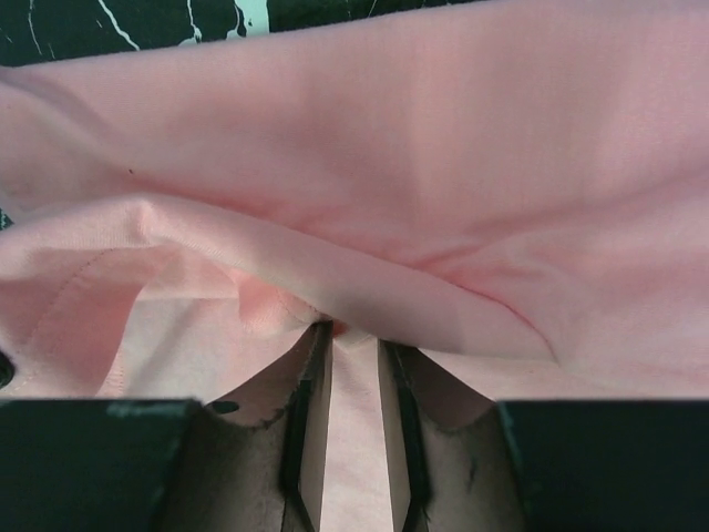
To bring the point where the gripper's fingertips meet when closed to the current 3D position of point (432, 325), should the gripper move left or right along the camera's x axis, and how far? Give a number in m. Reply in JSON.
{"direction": "right", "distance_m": 0.024}

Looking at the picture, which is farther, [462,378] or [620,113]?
[462,378]

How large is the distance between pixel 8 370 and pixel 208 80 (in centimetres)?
9.8

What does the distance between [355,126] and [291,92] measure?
0.071ft

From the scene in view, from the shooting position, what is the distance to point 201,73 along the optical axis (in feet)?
0.44

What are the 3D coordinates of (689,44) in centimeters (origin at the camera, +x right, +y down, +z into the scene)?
(7.5, -5.1, 9.7)

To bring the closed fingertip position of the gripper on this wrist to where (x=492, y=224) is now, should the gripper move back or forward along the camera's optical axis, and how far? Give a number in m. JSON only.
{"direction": "back", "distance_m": 0.021}

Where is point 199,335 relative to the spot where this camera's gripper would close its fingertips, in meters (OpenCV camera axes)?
(-0.065, 0.008, 0.032)

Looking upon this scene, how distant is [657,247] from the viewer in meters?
0.11

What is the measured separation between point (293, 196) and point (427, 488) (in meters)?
0.10

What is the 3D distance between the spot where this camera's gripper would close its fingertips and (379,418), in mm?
44

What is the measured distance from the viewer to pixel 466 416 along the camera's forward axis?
0.07 metres

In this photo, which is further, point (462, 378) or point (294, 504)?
point (462, 378)

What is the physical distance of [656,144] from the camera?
107 mm

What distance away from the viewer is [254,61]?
12.9cm

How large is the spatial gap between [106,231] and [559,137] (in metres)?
0.13

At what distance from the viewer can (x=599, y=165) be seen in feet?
0.37

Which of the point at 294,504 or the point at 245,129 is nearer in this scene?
the point at 294,504

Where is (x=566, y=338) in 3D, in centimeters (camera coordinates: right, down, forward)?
(6.3, 2.1, 13.2)

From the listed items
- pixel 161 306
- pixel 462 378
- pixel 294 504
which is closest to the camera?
pixel 294 504

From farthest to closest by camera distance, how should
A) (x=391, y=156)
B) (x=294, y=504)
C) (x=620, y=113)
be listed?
(x=391, y=156)
(x=620, y=113)
(x=294, y=504)

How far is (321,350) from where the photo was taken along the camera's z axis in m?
0.12

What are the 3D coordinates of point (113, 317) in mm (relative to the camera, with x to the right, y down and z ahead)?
(-80, 15, 140)

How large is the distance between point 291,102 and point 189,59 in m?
0.04

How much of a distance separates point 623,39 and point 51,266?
0.518ft

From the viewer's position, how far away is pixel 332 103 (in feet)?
0.42

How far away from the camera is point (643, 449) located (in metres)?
0.03
